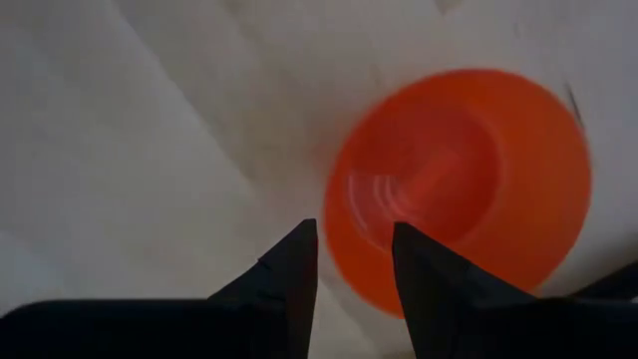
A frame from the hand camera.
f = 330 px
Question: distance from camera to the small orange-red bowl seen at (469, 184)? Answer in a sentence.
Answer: The depth is 18.3 cm.

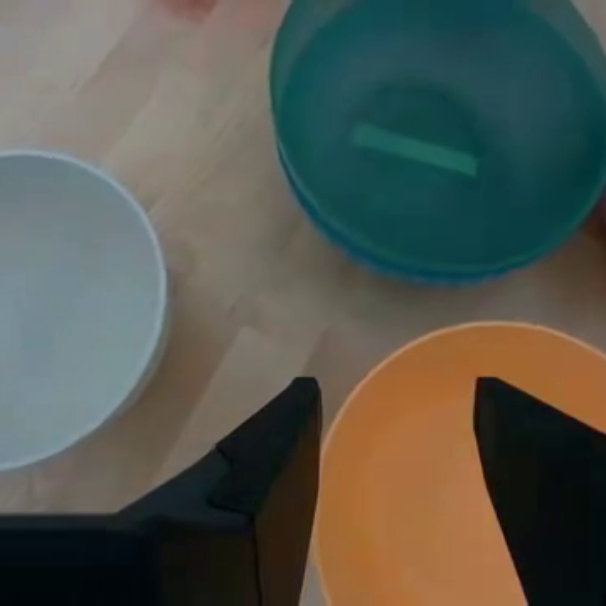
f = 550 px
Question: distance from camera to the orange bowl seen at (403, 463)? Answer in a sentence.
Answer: The depth is 29.3 cm.

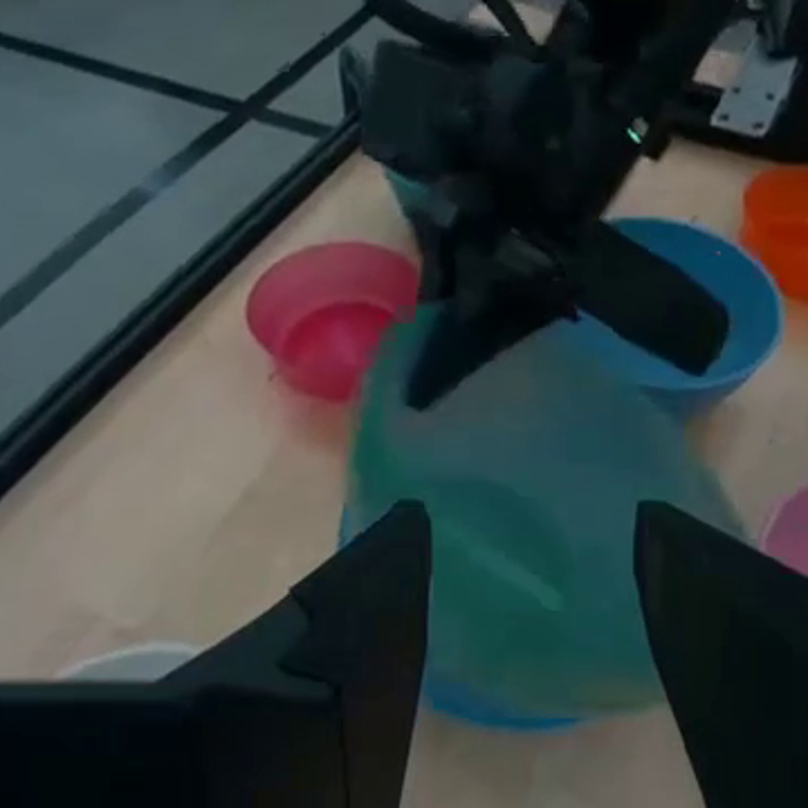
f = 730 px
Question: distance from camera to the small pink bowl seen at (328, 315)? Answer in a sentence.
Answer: The depth is 52.5 cm.

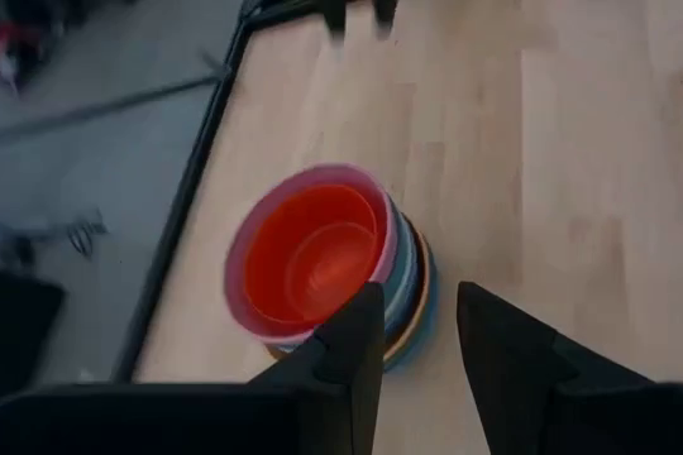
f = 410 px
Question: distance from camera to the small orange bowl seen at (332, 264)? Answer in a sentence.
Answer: The depth is 35.7 cm.

